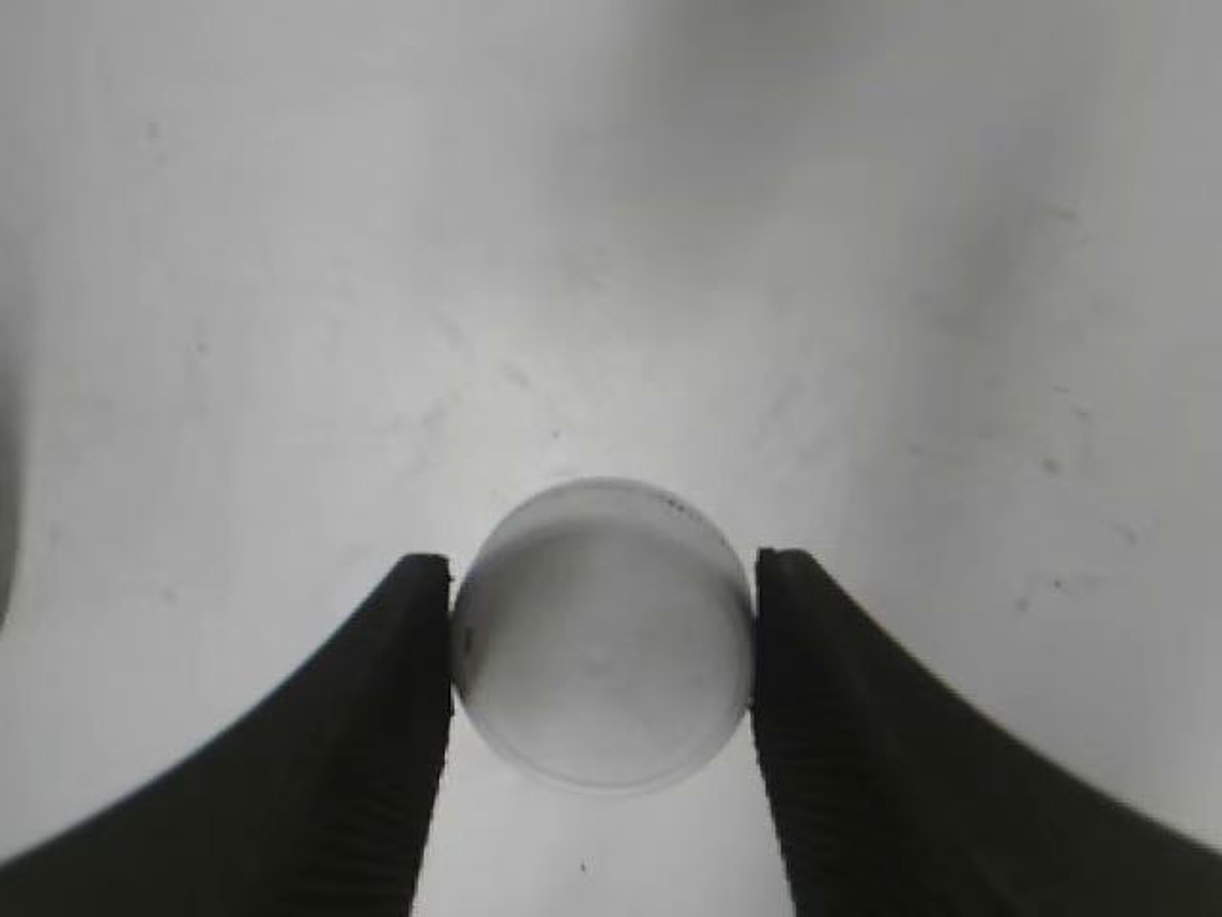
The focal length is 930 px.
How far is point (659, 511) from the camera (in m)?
0.113
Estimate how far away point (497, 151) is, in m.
0.220
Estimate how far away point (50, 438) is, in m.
0.245
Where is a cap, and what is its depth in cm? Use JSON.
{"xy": [602, 640], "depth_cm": 10.9}
